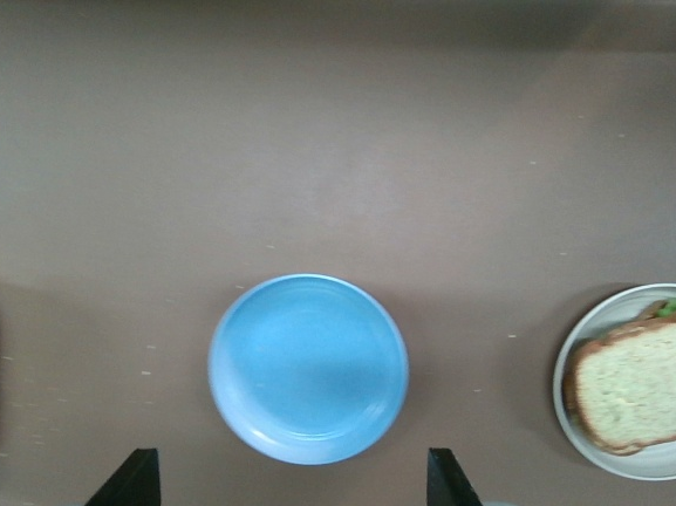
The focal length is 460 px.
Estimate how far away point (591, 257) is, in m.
0.454
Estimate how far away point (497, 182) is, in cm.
45.0
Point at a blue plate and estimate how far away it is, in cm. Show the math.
Location: (308, 362)
Edge pixels: (210, 369), (407, 369)
Apparent size = 407 - 210 = 197 px
Actual size ≈ 20.0 cm
Distance from the camera = focal length · actual size / apparent size = 460 · 20.0 / 197 = 46.7 cm
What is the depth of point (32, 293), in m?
0.490
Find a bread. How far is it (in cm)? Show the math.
Location: (628, 389)
Edge pixels: (622, 326), (652, 444)
Apparent size = √((652 - 622)² + (444 - 326)²) = 122 px
Actual size ≈ 11.5 cm
Distance from the camera = focal length · actual size / apparent size = 460 · 11.5 / 122 = 43.4 cm
